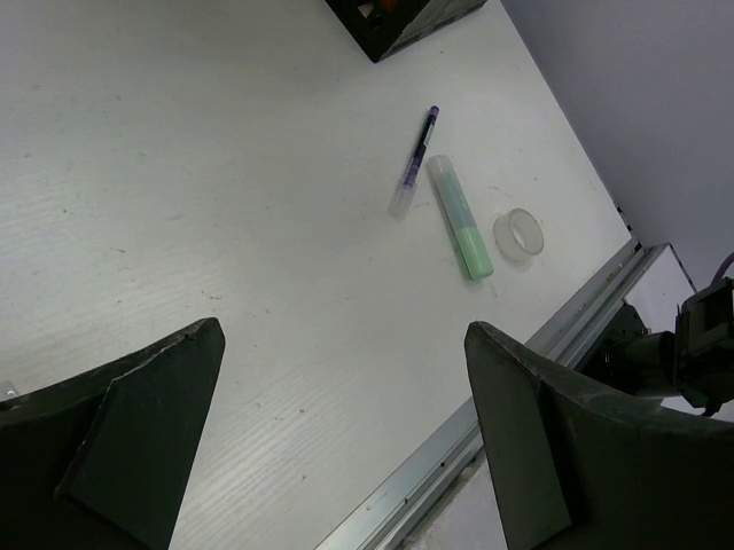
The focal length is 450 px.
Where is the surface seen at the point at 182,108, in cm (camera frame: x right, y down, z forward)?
(-11.5, -11.3, 29.4)

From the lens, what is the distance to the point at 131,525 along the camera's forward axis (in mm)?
93

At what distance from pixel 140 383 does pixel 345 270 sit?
23.6cm

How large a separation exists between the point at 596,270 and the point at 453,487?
0.336 meters

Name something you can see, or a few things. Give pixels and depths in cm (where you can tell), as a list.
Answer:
- green highlighter [460,218]: 39.4 cm
- clear tape roll [520,234]
- metal rail [459,438]: 34.0 cm
- purple pen [410,178]: 38.4 cm

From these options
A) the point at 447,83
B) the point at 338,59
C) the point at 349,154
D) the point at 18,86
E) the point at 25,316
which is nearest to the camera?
the point at 25,316

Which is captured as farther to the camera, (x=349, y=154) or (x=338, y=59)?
(x=338, y=59)

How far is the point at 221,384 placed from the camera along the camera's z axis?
25.6cm

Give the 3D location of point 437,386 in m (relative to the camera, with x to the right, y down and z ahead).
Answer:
(0.060, 0.082, 0.342)

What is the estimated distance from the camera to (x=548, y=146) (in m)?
0.554

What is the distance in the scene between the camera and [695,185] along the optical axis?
60.0 cm

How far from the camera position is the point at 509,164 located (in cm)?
49.3

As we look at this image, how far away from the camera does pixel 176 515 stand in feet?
0.380

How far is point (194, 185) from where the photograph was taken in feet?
0.928

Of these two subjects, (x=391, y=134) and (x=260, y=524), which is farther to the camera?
(x=391, y=134)

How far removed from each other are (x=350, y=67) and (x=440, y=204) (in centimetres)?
14.6

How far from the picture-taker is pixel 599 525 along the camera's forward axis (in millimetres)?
70
